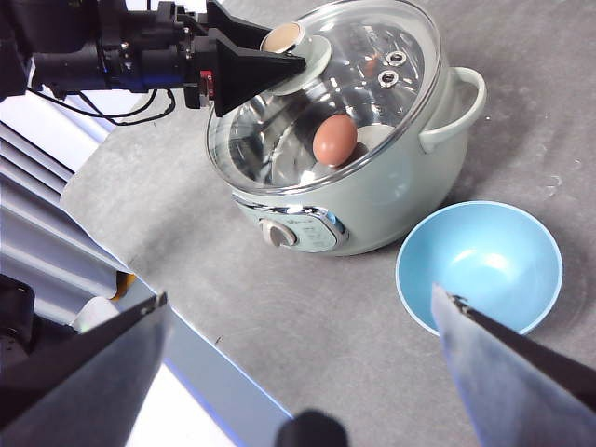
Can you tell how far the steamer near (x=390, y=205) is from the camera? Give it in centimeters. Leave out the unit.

36

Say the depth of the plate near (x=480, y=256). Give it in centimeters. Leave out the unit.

37

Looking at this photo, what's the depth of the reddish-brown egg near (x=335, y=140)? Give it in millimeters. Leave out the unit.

421

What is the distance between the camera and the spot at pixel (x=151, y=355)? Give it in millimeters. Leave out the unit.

113

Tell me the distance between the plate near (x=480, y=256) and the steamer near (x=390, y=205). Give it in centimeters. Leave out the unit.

9

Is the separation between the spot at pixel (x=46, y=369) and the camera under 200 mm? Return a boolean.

true

